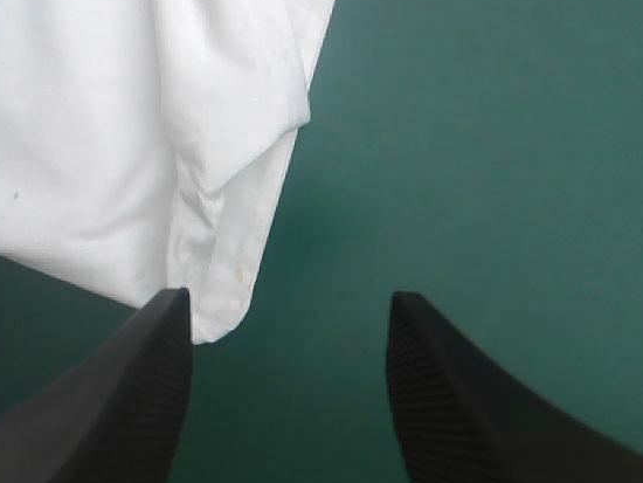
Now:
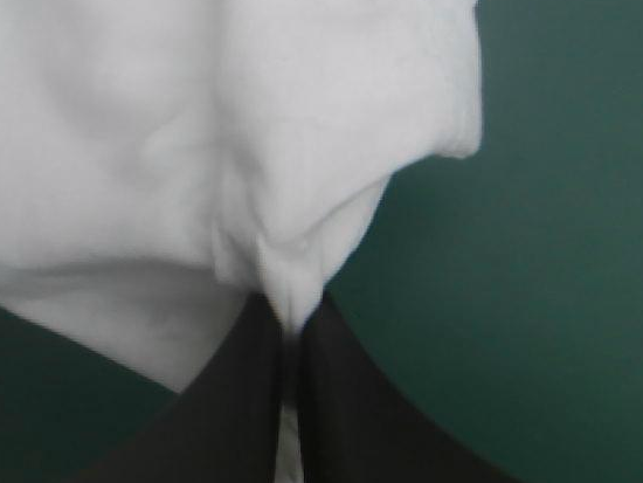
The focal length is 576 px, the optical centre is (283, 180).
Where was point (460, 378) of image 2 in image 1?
[351, 331]
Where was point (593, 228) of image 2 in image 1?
[440, 193]
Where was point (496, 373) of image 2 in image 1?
[380, 323]
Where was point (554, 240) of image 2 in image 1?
[412, 205]
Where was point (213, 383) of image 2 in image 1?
on the gripper
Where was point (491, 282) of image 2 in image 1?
[368, 245]
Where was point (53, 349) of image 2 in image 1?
out of view
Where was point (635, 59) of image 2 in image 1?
[454, 58]
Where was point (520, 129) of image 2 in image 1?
[376, 117]
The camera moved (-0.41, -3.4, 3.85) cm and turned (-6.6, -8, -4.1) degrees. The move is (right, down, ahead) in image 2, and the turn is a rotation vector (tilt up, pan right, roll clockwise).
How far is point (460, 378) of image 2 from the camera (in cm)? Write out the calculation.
Same point in image 1: (351, 331)
Lens distortion: small
Without the rotation = (351, 331) rotated by (6.6, 8, 4.1) degrees = (423, 272)
Disparity in y = 272 - 378 = -106 px
Pixels from centre = 272 - 180 = 92 px
Depth = (focal length × move down - pixels from centre × move ahead) / disparity = (576 × (-3.4) - 92 × 3.85) / (-106) = (-1958.4 - 354.2) / (-106) = -2312.6 / (-106) = 21.8 cm
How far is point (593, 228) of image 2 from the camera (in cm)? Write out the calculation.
Same point in image 1: (440, 193)
Lens distortion: small
Without the rotation = (440, 193) rotated by (6.6, 8, 4.1) degrees = (532, 140)
Disparity in y = 140 - 228 = -88 px
Pixels from centre = 140 - 180 = -40 px
Depth = (focal length × move down - pixels from centre × move ahead) / disparity = (576 × (-3.4) - (-40) × 3.85) / (-88) = (-1958.4 - (-154)) / (-88) = -1804.4 / (-88) = 20.5 cm
